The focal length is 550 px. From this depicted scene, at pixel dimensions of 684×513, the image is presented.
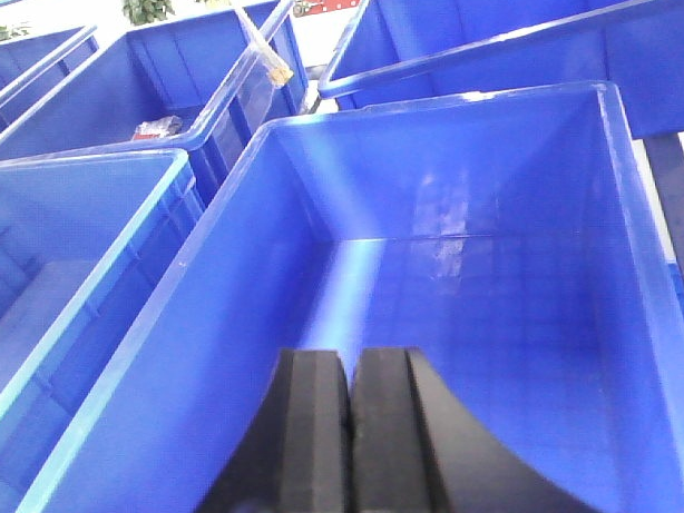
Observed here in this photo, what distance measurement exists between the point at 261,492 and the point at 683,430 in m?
0.262

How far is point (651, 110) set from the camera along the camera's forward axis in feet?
2.077

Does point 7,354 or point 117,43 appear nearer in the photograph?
point 7,354

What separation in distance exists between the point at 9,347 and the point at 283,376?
0.705 m

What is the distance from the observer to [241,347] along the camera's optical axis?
0.517 meters

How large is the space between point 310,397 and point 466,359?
17.34 inches

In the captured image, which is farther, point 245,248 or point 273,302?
point 273,302

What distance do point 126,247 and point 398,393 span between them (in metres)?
0.453

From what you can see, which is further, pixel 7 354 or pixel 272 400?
pixel 7 354

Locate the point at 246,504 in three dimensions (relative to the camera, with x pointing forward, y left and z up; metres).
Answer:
(0.069, 0.012, -0.030)

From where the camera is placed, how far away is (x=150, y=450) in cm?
40.0

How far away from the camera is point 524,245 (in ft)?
1.959

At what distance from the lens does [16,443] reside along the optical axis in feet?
1.311

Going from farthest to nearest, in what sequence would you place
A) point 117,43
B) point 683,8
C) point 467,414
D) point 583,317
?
point 117,43, point 683,8, point 583,317, point 467,414

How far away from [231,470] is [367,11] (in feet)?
2.882

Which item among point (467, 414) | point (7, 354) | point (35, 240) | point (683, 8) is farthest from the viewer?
point (35, 240)

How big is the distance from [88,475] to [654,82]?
0.655 m

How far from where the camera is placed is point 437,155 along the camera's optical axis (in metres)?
0.570

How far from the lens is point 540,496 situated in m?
0.068

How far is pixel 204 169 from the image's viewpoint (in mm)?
624

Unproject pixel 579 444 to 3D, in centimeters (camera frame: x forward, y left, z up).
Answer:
(42.8, -18.1, -14.3)

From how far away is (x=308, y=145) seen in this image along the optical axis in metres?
0.602

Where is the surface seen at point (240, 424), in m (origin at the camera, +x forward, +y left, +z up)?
(0.508, 0.092, -0.152)
